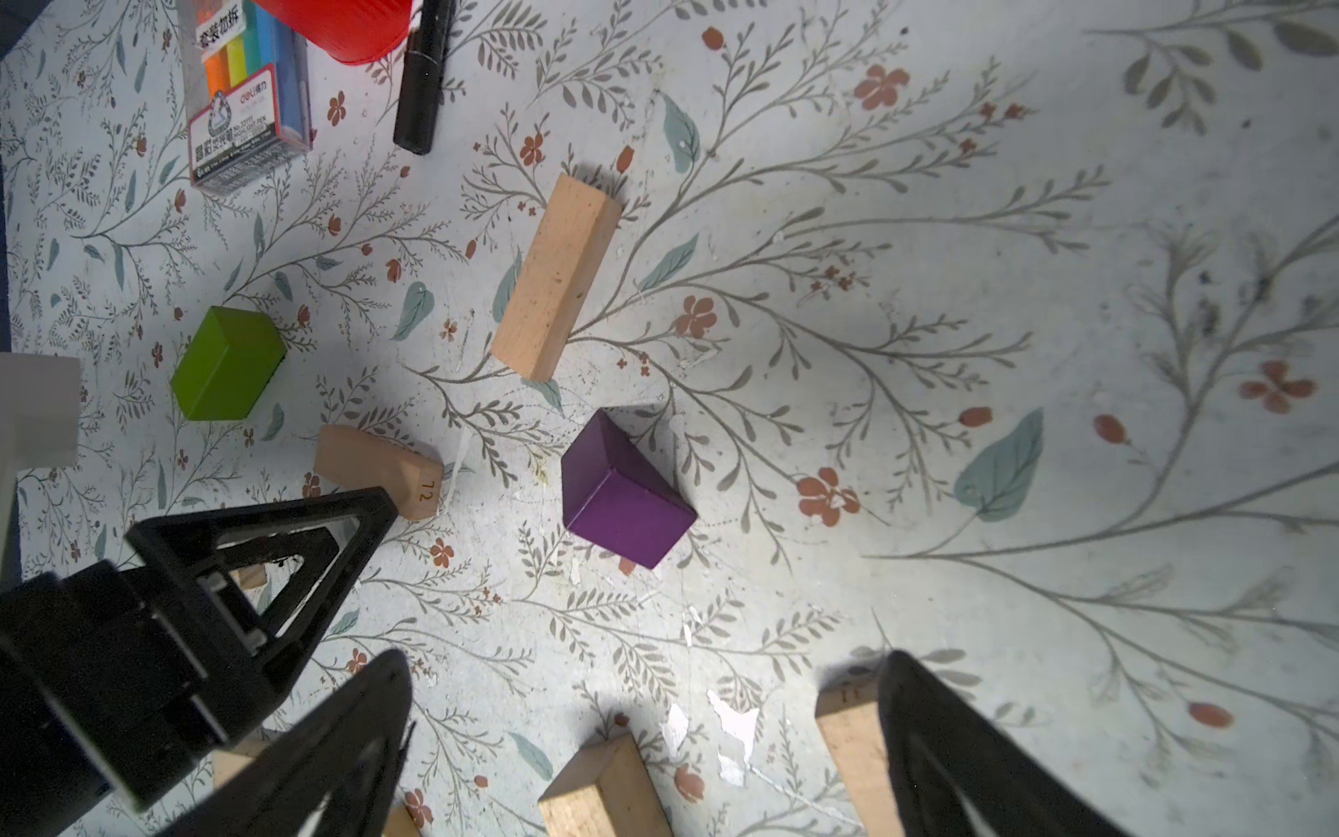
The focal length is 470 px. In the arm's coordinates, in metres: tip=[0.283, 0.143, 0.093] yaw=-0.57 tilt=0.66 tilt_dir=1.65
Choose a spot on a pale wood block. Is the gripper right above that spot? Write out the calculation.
Pale wood block: at (579, 222)
Spot straight below the gripper: (738, 565)
Offset right in the image ~ -0.057 m
Offset up in the image ~ 0.122 m
Image right, in the arm's axes = (cos(yaw), sin(yaw)) = (cos(-0.57), sin(-0.57)) = (0.842, -0.540)
Image up, in the arm's axes = (-sin(yaw), cos(yaw)) = (0.540, 0.842)
Move = offset right * image right + offset up * image up = -0.057 * (0.842, -0.540) + 0.122 * (0.540, 0.842) = (0.018, 0.134) m
New position = tip + move = (0.283, 0.143) + (0.018, 0.134) = (0.301, 0.277) m
Distance to move = sqrt(0.018**2 + 0.134**2) = 0.135 m
Lined up (within 0.02 m)? 0.135 >= 0.02, so no
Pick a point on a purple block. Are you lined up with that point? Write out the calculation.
Purple block: at (625, 510)
Spot straight below the gripper: (738, 565)
Offset right in the image ~ -0.035 m
Offset up in the image ~ 0.019 m
Image right, in the arm's axes = (cos(yaw), sin(yaw)) = (cos(-0.57), sin(-0.57)) = (0.842, -0.540)
Image up, in the arm's axes = (-sin(yaw), cos(yaw)) = (0.540, 0.842)
Move = offset right * image right + offset up * image up = -0.035 * (0.842, -0.540) + 0.019 * (0.540, 0.842) = (-0.019, 0.035) m
New position = tip + move = (0.283, 0.143) + (-0.019, 0.035) = (0.264, 0.178) m
Distance to move = sqrt((-0.019)**2 + 0.035**2) = 0.040 m
Lined up (within 0.02 m)? 0.040 >= 0.02, so no
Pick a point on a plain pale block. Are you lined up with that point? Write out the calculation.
Plain pale block: at (360, 460)
Spot straight below the gripper: (738, 565)
Offset right in the image ~ -0.184 m
Offset up in the image ~ 0.032 m
Image right, in the arm's axes = (cos(yaw), sin(yaw)) = (cos(-0.57), sin(-0.57)) = (0.842, -0.540)
Image up, in the arm's axes = (-sin(yaw), cos(yaw)) = (0.540, 0.842)
Move = offset right * image right + offset up * image up = -0.184 * (0.842, -0.540) + 0.032 * (0.540, 0.842) = (-0.138, 0.126) m
New position = tip + move = (0.283, 0.143) + (-0.138, 0.126) = (0.145, 0.269) m
Distance to move = sqrt((-0.138)**2 + 0.126**2) = 0.187 m
Lined up (within 0.02 m)? 0.187 >= 0.02, so no
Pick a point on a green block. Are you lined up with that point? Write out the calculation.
Green block: at (225, 370)
Spot straight below the gripper: (738, 565)
Offset right in the image ~ -0.284 m
Offset up in the image ~ 0.077 m
Image right, in the arm's axes = (cos(yaw), sin(yaw)) = (cos(-0.57), sin(-0.57)) = (0.842, -0.540)
Image up, in the arm's axes = (-sin(yaw), cos(yaw)) = (0.540, 0.842)
Move = offset right * image right + offset up * image up = -0.284 * (0.842, -0.540) + 0.077 * (0.540, 0.842) = (-0.198, 0.218) m
New position = tip + move = (0.283, 0.143) + (-0.198, 0.218) = (0.085, 0.361) m
Distance to move = sqrt((-0.198)**2 + 0.218**2) = 0.294 m
Lined up (within 0.02 m)? 0.294 >= 0.02, so no
